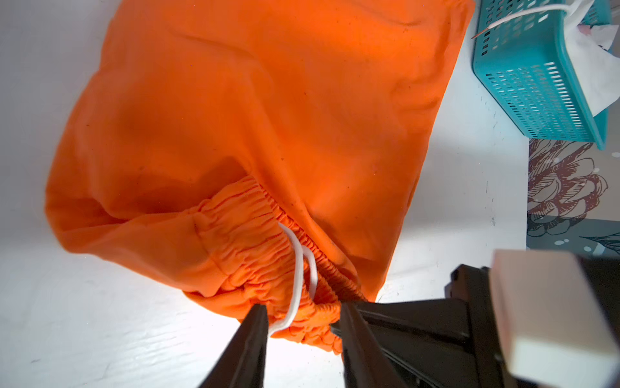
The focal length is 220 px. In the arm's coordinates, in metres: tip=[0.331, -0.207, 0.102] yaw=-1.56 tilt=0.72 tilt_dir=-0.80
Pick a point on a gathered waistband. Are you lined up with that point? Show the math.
Gathered waistband: pixel (254, 234)
Spot straight below the gripper: (270, 280)
Error right in the picture: about -0.008 m
Error up in the picture: about 0.026 m
Picture right, in the arm's axes = (cos(yaw), sin(yaw)) = (cos(-1.56), sin(-1.56)) = (0.011, -1.000)
Picture up, in the arm's axes = (-sin(yaw), cos(yaw)) = (1.000, 0.011)
Move = error right * picture right + error up * picture up = -0.008 * (0.011, -1.000) + 0.026 * (1.000, 0.011) = (0.026, 0.008) m
New position = tip + move = (0.331, -0.207) + (0.026, 0.008) = (0.357, -0.199) m
Distance to move = sqrt(0.026^2 + 0.008^2) = 0.027 m
Lined up (within 0.02 m)? 0.027 >= 0.02, so no
